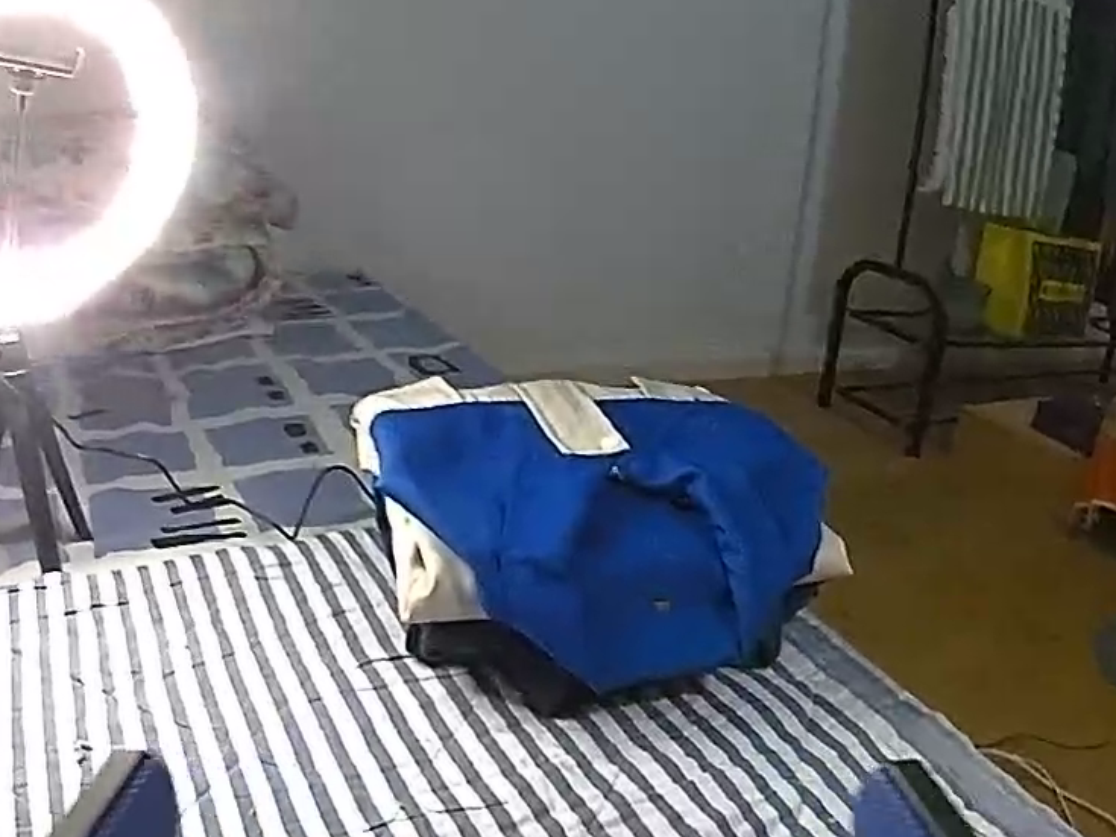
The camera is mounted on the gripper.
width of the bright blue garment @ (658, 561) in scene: 6.7 in.
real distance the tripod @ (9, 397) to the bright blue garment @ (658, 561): 20.7 in.
